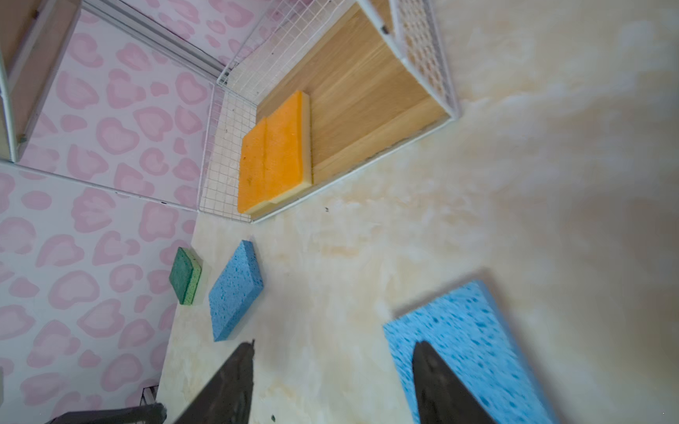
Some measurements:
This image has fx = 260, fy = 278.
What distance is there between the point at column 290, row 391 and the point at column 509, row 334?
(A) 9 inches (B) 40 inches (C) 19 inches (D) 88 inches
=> (A) 9 inches
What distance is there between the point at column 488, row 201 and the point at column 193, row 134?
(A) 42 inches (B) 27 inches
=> (B) 27 inches
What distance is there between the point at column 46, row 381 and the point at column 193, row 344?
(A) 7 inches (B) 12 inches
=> (B) 12 inches
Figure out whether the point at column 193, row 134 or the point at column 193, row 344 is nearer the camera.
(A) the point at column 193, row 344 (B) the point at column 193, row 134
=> (A) the point at column 193, row 344
